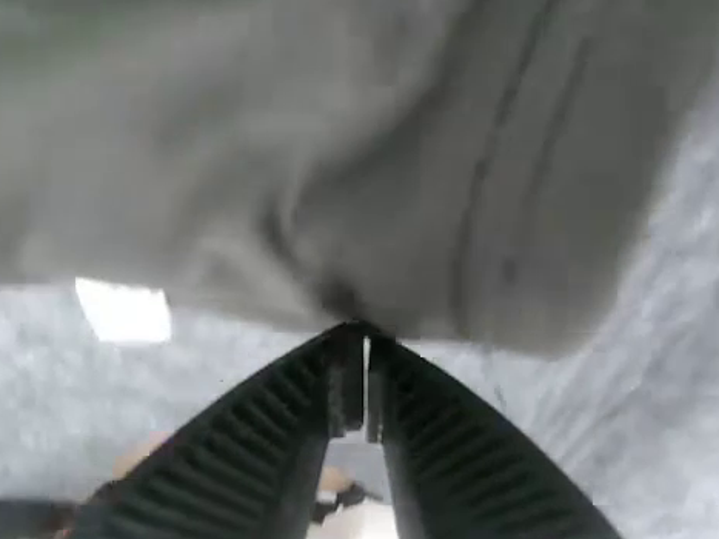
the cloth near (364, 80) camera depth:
5.0 in.
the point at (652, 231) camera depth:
5.8 in.
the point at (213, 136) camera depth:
5.6 in.
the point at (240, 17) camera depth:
4.9 in.
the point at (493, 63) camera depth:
4.7 in.
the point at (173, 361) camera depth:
8.4 in.
